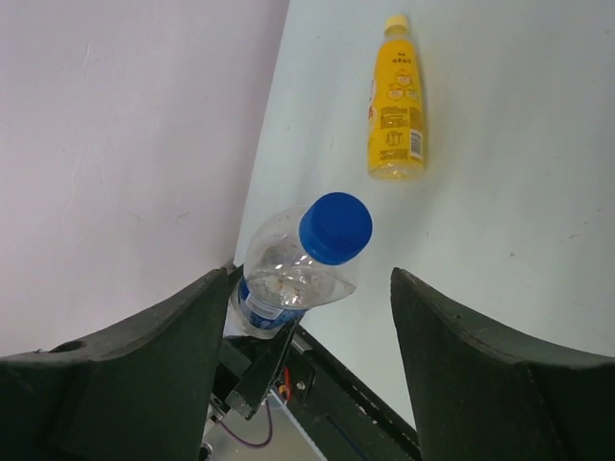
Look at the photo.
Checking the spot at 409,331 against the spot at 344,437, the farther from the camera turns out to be the spot at 344,437.
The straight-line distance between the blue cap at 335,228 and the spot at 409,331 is 5.6 cm.
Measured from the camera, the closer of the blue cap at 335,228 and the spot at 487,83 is the blue cap at 335,228.
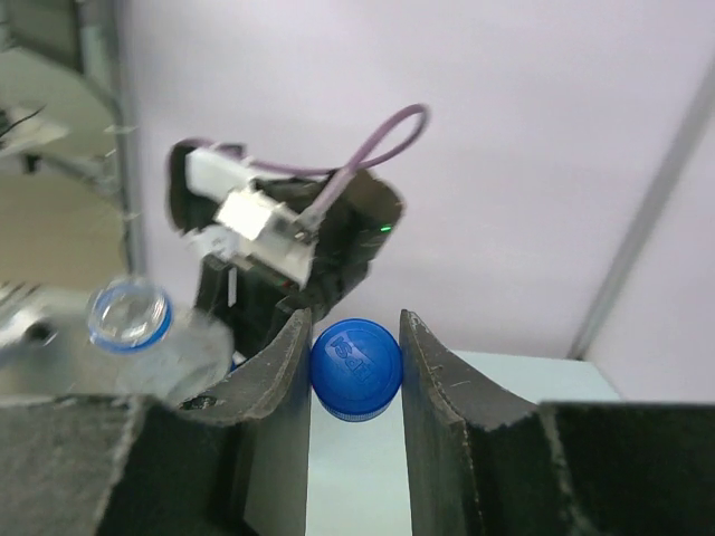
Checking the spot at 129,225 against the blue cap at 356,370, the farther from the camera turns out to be the spot at 129,225.
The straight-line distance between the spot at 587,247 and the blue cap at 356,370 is 95.5 cm.
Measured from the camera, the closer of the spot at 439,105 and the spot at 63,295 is the spot at 439,105.
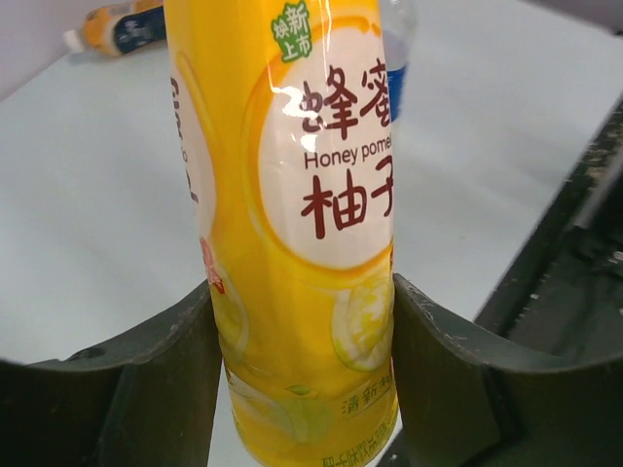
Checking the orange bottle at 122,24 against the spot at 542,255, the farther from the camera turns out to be the orange bottle at 122,24.
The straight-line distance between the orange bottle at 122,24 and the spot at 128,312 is 40.7 cm.
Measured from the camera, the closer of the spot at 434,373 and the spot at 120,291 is the spot at 434,373.
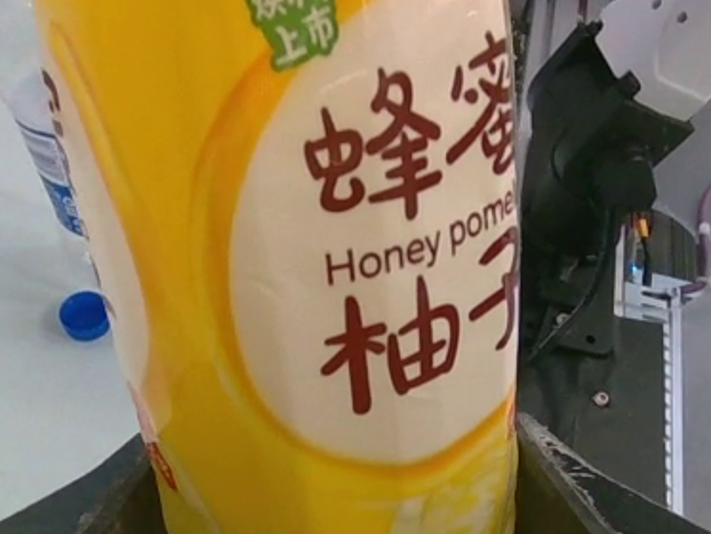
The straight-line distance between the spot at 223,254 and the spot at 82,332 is 40.5 cm.
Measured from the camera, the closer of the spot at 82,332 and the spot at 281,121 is the spot at 281,121.
